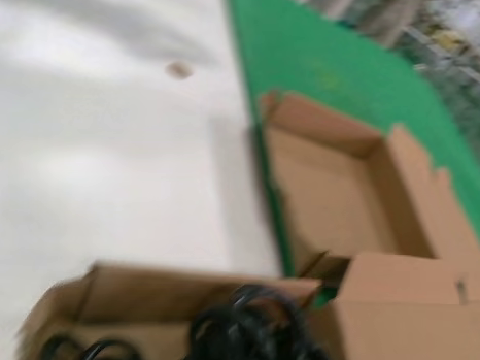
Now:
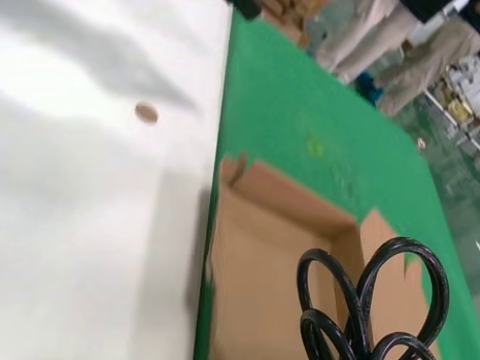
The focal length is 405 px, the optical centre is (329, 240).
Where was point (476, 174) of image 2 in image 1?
[474, 103]
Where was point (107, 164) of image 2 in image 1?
[163, 116]
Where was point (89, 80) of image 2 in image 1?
[124, 49]
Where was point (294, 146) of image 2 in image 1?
[308, 83]
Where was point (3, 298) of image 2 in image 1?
[125, 225]
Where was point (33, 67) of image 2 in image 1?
[78, 44]
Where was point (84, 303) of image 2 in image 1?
[184, 224]
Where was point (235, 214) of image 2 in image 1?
[278, 143]
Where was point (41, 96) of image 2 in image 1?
[93, 67]
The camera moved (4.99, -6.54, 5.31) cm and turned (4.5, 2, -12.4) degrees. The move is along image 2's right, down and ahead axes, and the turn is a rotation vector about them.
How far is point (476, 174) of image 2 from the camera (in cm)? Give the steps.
Match in image 1: (474, 103)
Lens distortion: small
Corrected for the turn = (474, 103) rotated by (-4.5, -2, 12.4) degrees = (477, 170)
Parallax in y = 170 - 174 = -4 px, too small to triangulate
Estimated depth: about 462.9 cm
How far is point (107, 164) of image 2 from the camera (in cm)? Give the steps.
Match in image 1: (163, 116)
Lens distortion: small
Corrected for the turn = (163, 116) rotated by (-4.5, -2, 12.4) degrees = (178, 115)
Parallax in x = 178 - 107 = 71 px
Pixels from centre = 178 - 329 = -151 px
Depth = (focal length * move right - pixels from centre * move ahead) / parallax = (405 * 4.99 - (-151) * 5.31) / 71 = (2020.95 - (-801.81)) / 71 = 2822.76 / 71 = 39.8 cm
